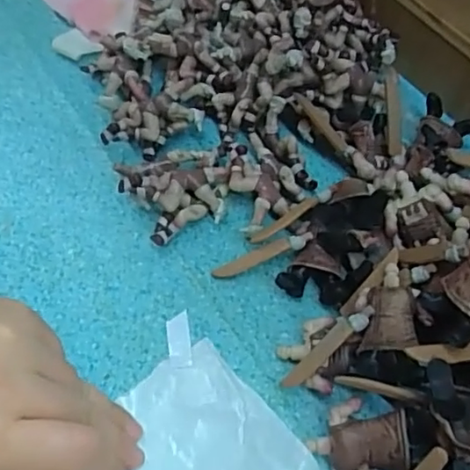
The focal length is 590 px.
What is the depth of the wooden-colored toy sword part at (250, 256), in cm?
32.8
